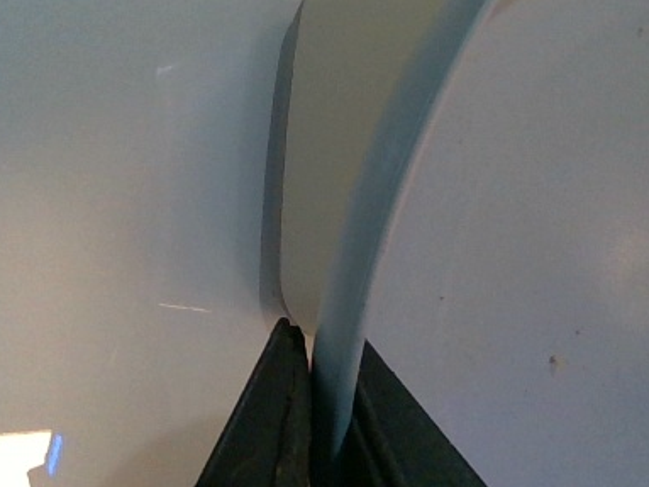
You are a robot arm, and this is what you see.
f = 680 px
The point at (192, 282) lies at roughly 416 mm from the camera.
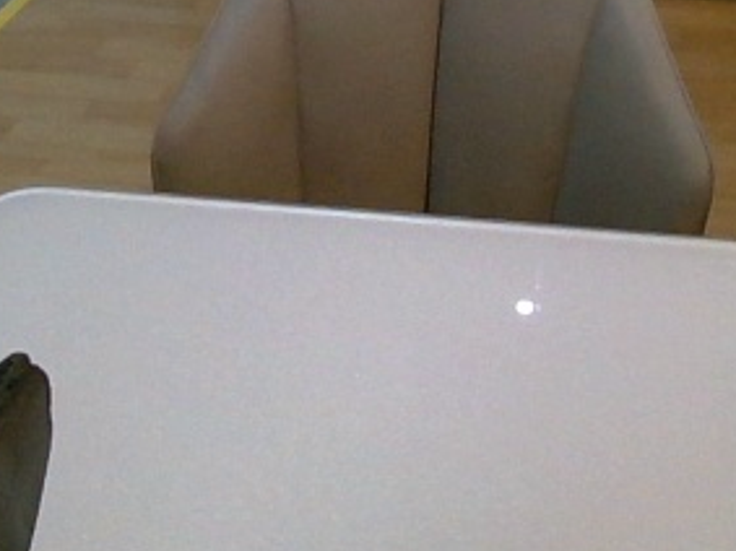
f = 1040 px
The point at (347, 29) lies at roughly 893 mm from the camera.
